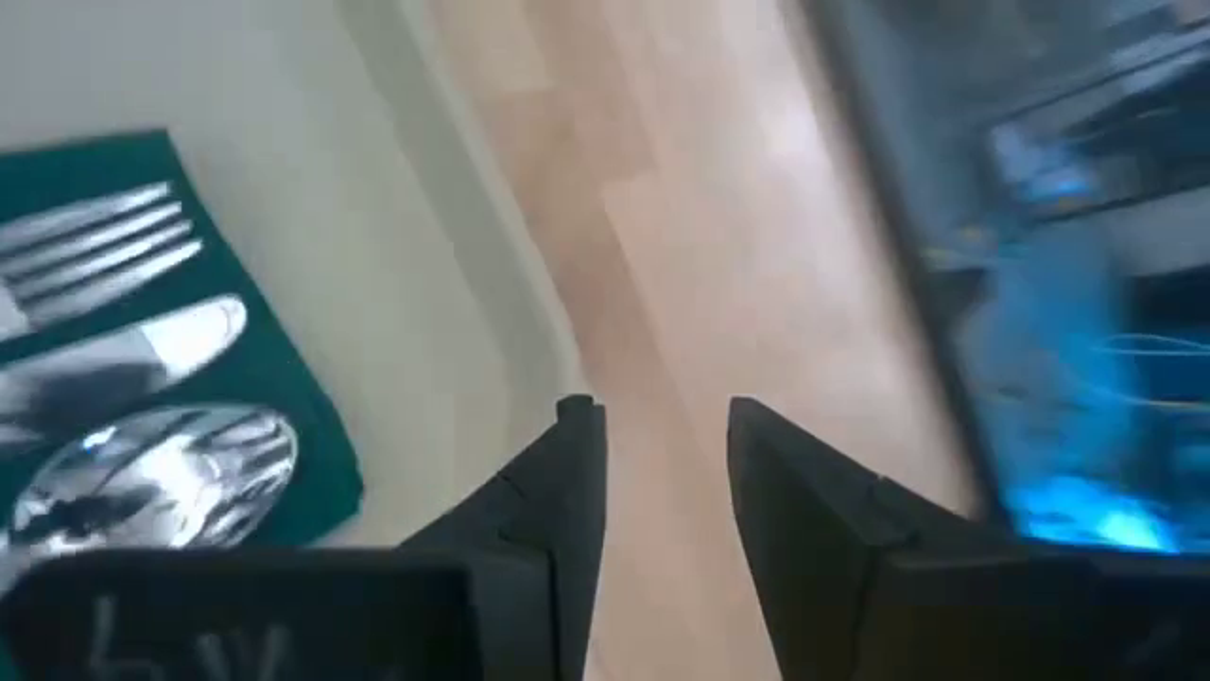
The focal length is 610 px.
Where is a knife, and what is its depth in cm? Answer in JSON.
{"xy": [69, 388], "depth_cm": 14.9}
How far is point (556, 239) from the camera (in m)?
0.266
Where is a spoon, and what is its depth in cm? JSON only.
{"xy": [171, 481], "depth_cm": 15.3}
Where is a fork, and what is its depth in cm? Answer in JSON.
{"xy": [86, 248], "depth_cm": 15.8}
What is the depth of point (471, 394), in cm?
22.7
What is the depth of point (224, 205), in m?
0.187
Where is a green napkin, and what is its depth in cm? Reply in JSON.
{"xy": [57, 176], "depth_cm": 15.9}
